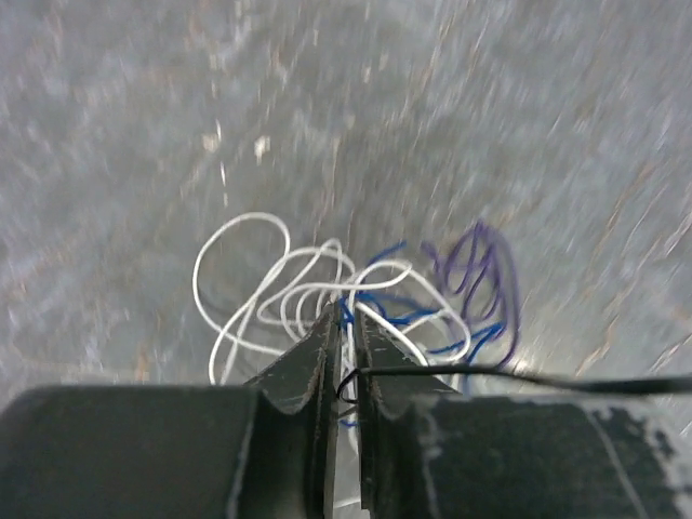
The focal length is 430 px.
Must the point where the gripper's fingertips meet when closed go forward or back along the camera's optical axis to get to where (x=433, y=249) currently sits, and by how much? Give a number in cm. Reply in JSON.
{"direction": "forward", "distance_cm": 5.6}

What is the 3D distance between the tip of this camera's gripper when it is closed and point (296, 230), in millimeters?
70

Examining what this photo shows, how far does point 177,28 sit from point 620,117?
0.23 metres

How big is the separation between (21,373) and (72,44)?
16.5 cm

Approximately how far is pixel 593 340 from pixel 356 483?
0.13 m

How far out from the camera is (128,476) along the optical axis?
0.03m

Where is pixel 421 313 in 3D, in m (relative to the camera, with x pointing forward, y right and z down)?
(0.202, 0.032, 0.025)

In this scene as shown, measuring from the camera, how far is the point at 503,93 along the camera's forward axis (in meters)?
0.21

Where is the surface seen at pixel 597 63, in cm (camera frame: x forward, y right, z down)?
(21.5, 12.5, -10.1)

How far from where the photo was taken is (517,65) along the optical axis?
214 mm

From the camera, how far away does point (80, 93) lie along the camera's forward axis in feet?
0.69

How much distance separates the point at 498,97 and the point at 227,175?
0.14 meters

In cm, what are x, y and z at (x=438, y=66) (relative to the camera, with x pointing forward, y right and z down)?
(21.4, 4.3, -9.8)

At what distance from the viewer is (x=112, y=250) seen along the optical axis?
0.20 metres

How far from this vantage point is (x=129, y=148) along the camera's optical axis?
209 millimetres

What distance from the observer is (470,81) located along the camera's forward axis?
213 millimetres

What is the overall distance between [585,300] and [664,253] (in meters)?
0.05

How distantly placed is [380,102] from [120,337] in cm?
17.0

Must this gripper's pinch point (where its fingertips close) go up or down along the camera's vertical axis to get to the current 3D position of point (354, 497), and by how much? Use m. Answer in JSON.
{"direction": "down", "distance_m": 0.089}

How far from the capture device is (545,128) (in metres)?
0.21

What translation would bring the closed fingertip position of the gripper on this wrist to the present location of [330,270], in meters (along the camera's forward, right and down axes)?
(0.054, -0.008, -0.015)

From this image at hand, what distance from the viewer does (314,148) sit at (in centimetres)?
20.9
